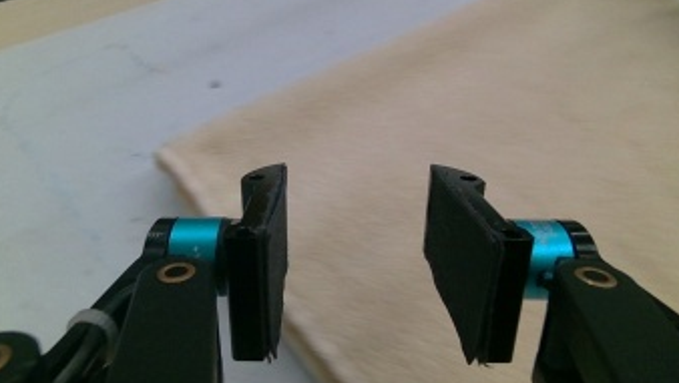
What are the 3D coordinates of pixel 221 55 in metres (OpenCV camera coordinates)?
(-0.067, -0.078, 0.244)

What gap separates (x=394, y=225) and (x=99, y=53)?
0.188 metres

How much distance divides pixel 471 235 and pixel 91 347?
66mm

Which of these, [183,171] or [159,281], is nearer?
[159,281]

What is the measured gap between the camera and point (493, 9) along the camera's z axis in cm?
31.0

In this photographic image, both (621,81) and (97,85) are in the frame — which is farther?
(621,81)

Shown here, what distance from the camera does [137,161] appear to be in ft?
0.623

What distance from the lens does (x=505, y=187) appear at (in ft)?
0.676

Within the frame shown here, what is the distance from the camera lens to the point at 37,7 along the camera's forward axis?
0.857 ft

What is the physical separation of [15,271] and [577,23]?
358 mm

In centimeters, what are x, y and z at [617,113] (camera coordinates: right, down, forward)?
(15.6, -4.4, 25.1)

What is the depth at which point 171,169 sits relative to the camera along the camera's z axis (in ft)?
0.618

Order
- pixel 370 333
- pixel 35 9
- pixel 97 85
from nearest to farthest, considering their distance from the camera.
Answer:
1. pixel 370 333
2. pixel 97 85
3. pixel 35 9

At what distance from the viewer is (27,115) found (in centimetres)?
20.0

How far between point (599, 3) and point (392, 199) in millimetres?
265

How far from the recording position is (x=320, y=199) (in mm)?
189

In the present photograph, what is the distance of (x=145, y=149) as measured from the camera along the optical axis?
0.195 meters

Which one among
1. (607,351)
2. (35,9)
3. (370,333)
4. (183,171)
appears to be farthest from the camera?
(35,9)

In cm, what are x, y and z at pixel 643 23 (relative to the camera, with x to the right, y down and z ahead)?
(21.8, -12.1, 32.0)

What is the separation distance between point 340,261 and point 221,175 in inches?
2.58

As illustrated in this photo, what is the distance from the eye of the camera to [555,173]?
215mm

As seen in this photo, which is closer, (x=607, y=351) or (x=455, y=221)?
(x=607, y=351)

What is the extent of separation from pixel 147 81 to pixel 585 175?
0.743ft
